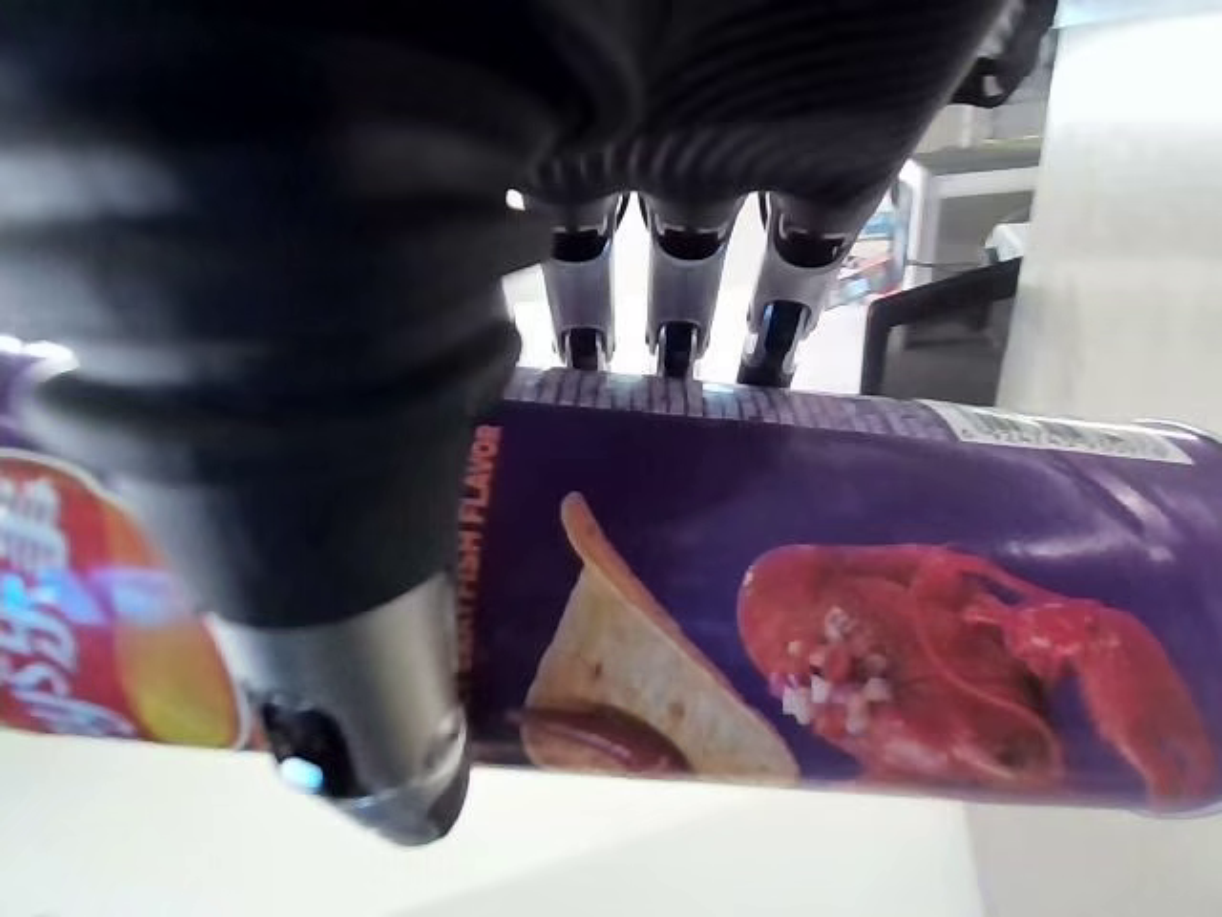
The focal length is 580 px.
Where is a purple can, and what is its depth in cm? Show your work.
Pixel: (722, 583)
Edges: (831, 784), (858, 399)
Apparent span = √((858 − 831)² + (784 − 399)²) = 386 px
Actual span ≈ 6.7 cm
Depth = focal length × actual span ÷ apparent span = 580 × 6.7 ÷ 386 = 10.1 cm
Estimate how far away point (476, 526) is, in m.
0.09
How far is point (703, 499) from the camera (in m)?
0.10
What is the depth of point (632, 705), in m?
0.09
